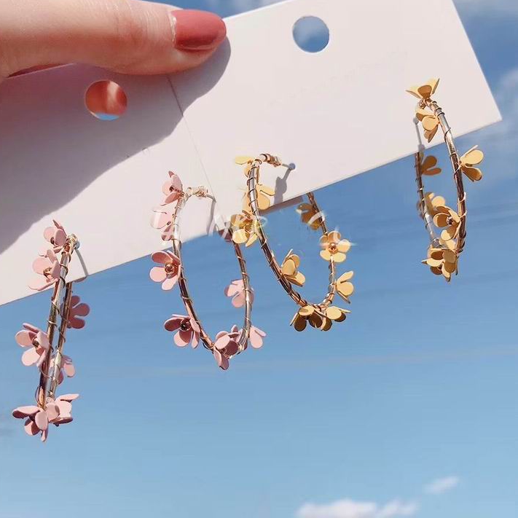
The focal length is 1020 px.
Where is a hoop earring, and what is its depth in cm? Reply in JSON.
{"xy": [45, 341], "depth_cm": 22.4}
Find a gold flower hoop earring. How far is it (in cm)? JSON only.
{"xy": [436, 204], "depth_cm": 24.4}
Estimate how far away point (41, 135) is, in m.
0.249
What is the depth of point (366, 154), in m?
0.247
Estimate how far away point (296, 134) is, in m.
0.247
